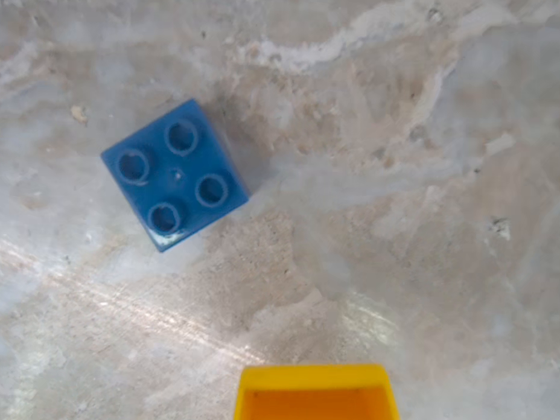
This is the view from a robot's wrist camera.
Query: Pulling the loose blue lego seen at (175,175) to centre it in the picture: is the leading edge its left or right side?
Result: right
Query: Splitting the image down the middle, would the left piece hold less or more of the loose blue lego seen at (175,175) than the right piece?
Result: more
